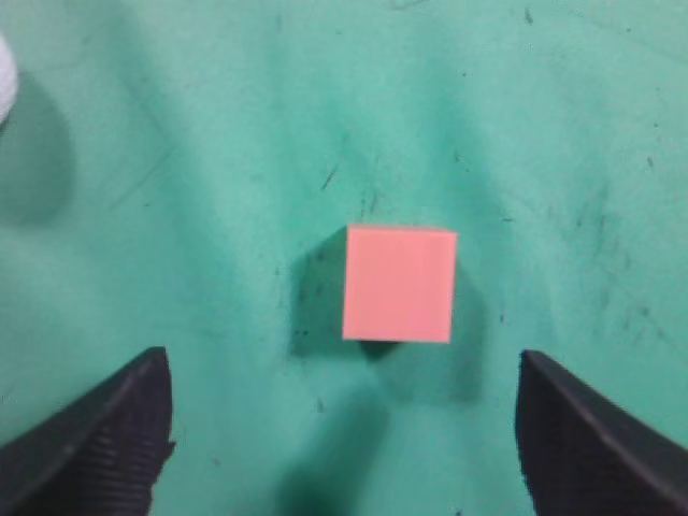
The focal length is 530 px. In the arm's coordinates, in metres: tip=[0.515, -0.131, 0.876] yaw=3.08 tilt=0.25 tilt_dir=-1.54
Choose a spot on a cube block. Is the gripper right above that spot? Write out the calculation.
Cube block: at (399, 284)
Spot straight below the gripper: (341, 310)
Gap right in the picture ≈ 0.017 m
Gap up in the picture ≈ 0.007 m
Picture right, in the arm's axes = (cos(yaw), sin(yaw)) = (cos(3.08), sin(3.08)) = (-0.998, 0.062)
Picture up, in the arm's axes = (-sin(yaw), cos(yaw)) = (-0.062, -0.998)
Move = gap right × picture right + gap up × picture up = 0.017 × (-0.998, 0.062) + 0.007 × (-0.062, -0.998) = (-0.017, -0.006) m
New position = tip + move = (0.515, -0.131) + (-0.017, -0.006) = (0.498, -0.137) m
Distance to move = √((-0.017)² + (-0.006)²) = 0.018 m
Lined up (within 0.02 m)? 0.018 < 0.02, so yes
